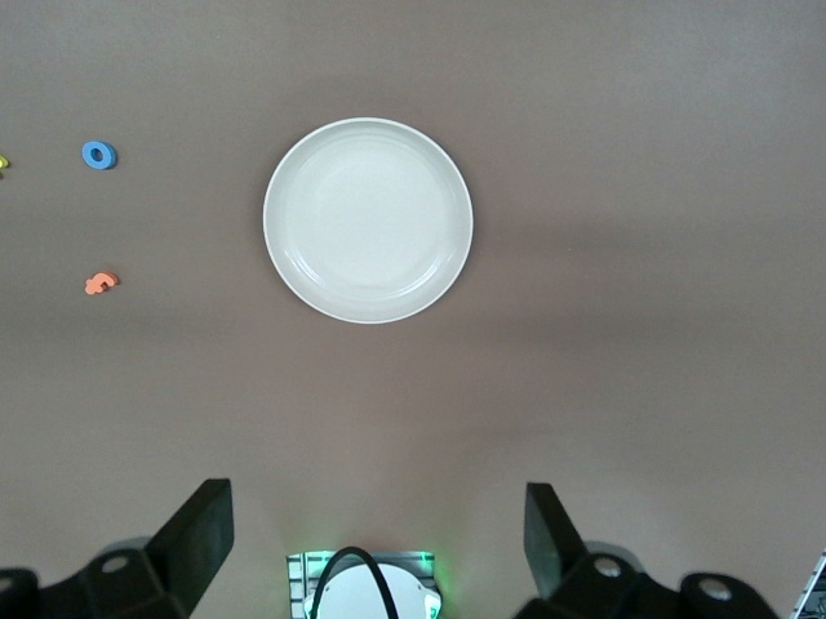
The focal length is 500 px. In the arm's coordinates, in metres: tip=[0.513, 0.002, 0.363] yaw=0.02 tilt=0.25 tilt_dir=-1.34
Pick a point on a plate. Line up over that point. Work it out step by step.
Plate: at (368, 213)
Where the gripper would land: (381, 244)
Gap right in the picture: about -0.011 m
Gap up in the picture: about 0.031 m
Picture right, in the arm's axes = (cos(yaw), sin(yaw)) = (cos(0.02), sin(0.02)) = (1.000, 0.020)
Picture up, in the arm's axes = (-sin(yaw), cos(yaw)) = (-0.020, 1.000)
Move = gap right * picture right + gap up * picture up = -0.011 * (1.000, 0.020) + 0.031 * (-0.020, 1.000) = (-0.012, 0.031) m
Goal = tip + move = (0.513, 0.002) + (-0.012, 0.031) = (0.501, 0.033) m
Length of the move = sqrt((-0.012)^2 + 0.031^2) = 0.033 m
Lined up to begin with (within 0.02 m)? 0.033 >= 0.02, so no
